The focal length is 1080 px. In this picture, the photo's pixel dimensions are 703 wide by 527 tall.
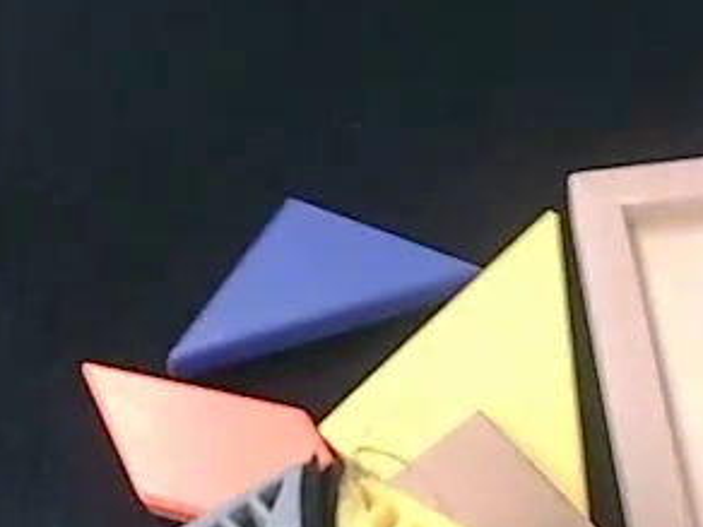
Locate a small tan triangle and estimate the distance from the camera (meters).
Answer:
(492,484), 0.198 meters

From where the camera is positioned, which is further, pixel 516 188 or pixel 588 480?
pixel 516 188

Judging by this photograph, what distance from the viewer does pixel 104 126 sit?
11.19 inches

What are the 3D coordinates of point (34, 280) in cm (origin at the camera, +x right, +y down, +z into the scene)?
(-7.3, 0.4, 25.6)

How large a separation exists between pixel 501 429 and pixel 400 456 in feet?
0.066

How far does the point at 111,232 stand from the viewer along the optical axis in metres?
0.261

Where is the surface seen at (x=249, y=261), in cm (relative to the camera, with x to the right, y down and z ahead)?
(-2.2, 0.0, 23.6)

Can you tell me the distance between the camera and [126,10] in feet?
1.023

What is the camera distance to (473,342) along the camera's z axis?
8.71 inches

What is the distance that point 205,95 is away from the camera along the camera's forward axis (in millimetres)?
286

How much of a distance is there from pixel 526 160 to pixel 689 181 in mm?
39

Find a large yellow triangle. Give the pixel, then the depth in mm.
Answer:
(473, 374), 217 mm

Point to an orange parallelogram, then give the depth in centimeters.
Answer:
[193,439], 21.2 centimeters

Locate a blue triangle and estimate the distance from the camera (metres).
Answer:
(316, 287), 0.229 metres

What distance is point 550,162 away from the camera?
253mm

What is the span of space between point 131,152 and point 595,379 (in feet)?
0.429

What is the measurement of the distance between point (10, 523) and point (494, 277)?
0.110 metres

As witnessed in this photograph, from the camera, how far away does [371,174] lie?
0.260m

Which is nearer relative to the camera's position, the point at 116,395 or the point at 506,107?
the point at 116,395

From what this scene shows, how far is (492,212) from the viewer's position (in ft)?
0.809
